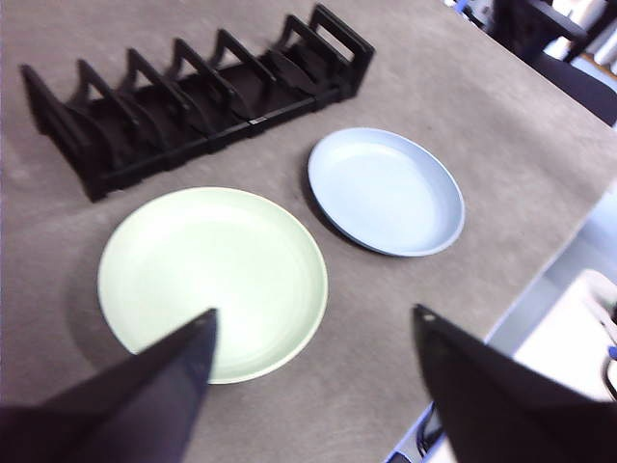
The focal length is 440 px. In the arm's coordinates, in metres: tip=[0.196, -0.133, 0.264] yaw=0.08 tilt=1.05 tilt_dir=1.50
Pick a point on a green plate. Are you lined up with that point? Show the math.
Green plate: at (212, 279)
Where the gripper would land if lowered straight down: below the image
Gap right in the image ≈ -0.039 m
Gap up in the image ≈ 0.163 m
Image right, in the arm's axes = (cos(yaw), sin(yaw)) = (cos(0.08), sin(0.08)) = (0.997, 0.080)
Image up, in the arm's axes = (-sin(yaw), cos(yaw)) = (-0.080, 0.997)
Move = gap right × image right + gap up × image up = -0.039 × (0.997, 0.080) + 0.163 × (-0.080, 0.997) = (-0.052, 0.159) m
New position = tip + move = (0.196, -0.133) + (-0.052, 0.159) = (0.144, 0.026) m
Distance to move = √((-0.052)² + 0.159²) = 0.167 m
Lined up (within 0.02 m)? 0.167 ≥ 0.02, so no
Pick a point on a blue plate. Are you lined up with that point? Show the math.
Blue plate: at (386, 190)
Where the gripper would land if lowered straight down: below the image
Gap right in the image ≈ 0.153 m
Gap up in the image ≈ 0.322 m
Image right, in the arm's axes = (cos(yaw), sin(yaw)) = (cos(0.08), sin(0.08)) = (0.997, 0.080)
Image up, in the arm's axes = (-sin(yaw), cos(yaw)) = (-0.080, 0.997)
Move = gap right × image right + gap up × image up = 0.153 × (0.997, 0.080) + 0.322 × (-0.080, 0.997) = (0.127, 0.333) m
New position = tip + move = (0.196, -0.133) + (0.127, 0.333) = (0.323, 0.200) m
Distance to move = √(0.127² + 0.333²) = 0.356 m
Lined up (within 0.02 m)? 0.356 ≥ 0.02, so no
